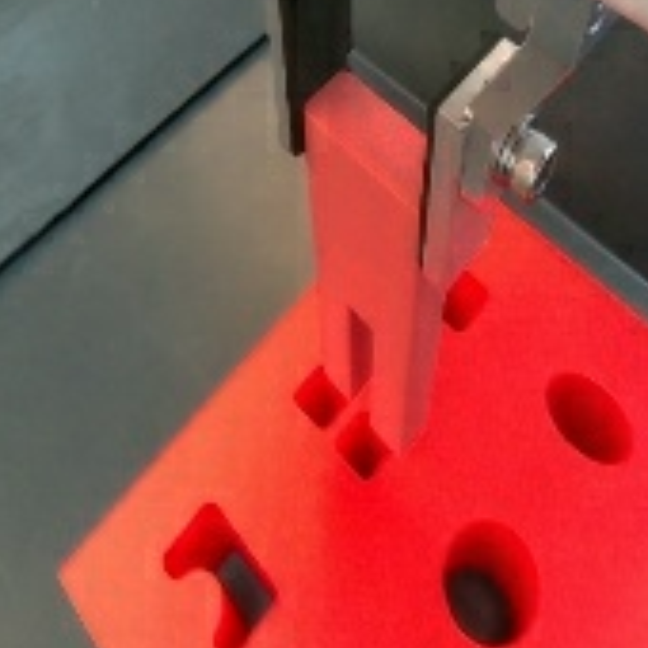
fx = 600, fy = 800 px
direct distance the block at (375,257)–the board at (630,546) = 5.7 in.
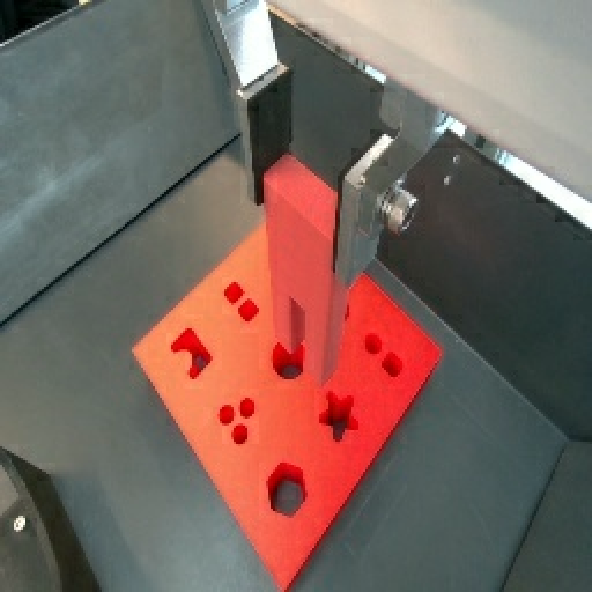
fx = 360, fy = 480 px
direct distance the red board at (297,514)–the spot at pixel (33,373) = 13.0 in.
